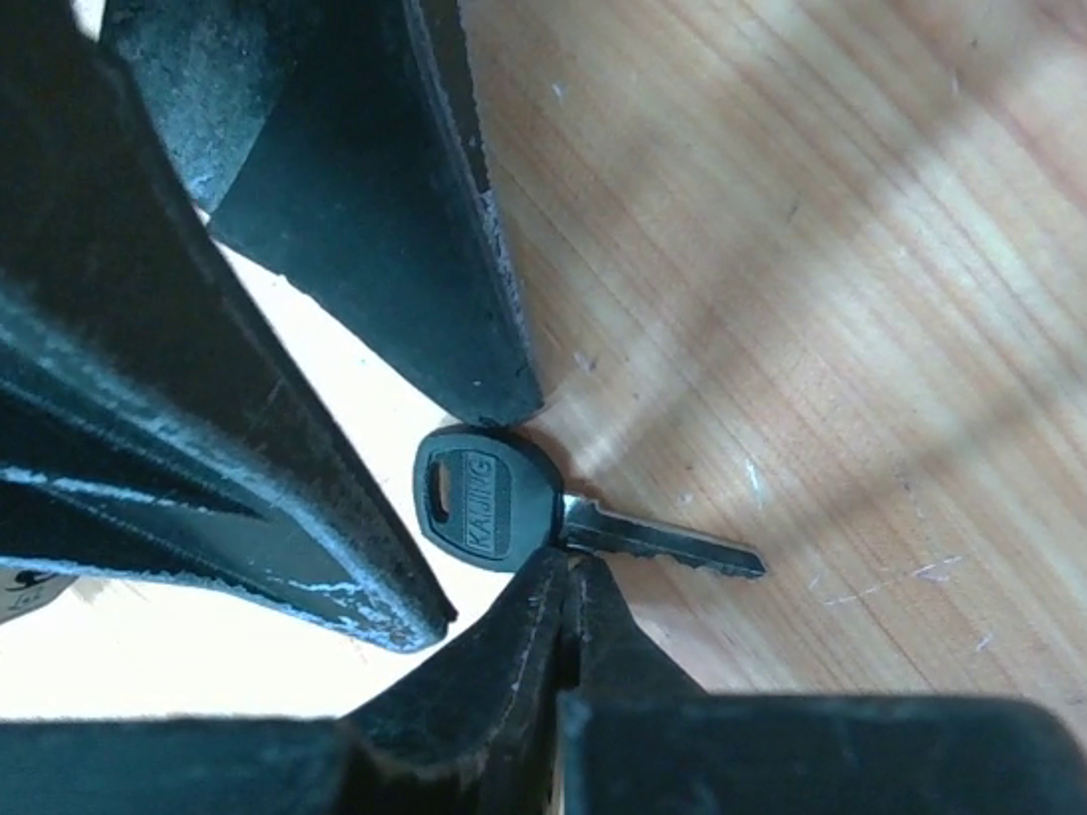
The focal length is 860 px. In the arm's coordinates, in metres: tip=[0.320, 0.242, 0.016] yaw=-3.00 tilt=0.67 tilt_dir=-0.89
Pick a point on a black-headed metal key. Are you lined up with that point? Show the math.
Black-headed metal key: pixel (497, 509)
Going straight down, the gripper lands at: (578, 559)
Offset right in the image ≈ -0.013 m
Offset up in the image ≈ 0.010 m
Image right, in the arm's axes = (cos(yaw), sin(yaw)) = (cos(-3.00), sin(-3.00)) = (-0.990, -0.141)
Image up, in the arm's axes = (-sin(yaw), cos(yaw)) = (0.141, -0.990)
Move = offset right × image right + offset up × image up = -0.013 × (-0.990, -0.141) + 0.010 × (0.141, -0.990) = (0.014, -0.008) m
Goal = tip + move = (0.320, 0.242) + (0.014, -0.008) = (0.334, 0.234) m
Distance to move = √(0.014² + (-0.008)²) = 0.016 m
Lined up (within 0.02 m)? 0.016 < 0.02, so yes
